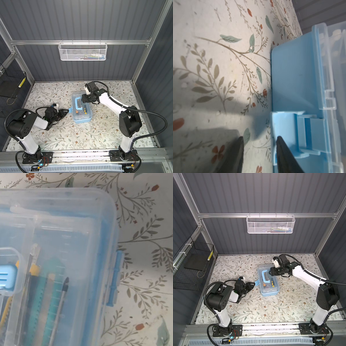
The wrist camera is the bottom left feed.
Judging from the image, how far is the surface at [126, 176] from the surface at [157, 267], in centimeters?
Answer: 11.9
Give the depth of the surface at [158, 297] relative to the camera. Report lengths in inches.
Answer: 9.2
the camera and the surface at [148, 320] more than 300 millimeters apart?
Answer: No
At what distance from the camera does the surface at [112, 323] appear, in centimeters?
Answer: 22.8
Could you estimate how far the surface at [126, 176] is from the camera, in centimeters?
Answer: 26.2
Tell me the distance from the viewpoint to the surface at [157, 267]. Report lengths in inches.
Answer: 9.5
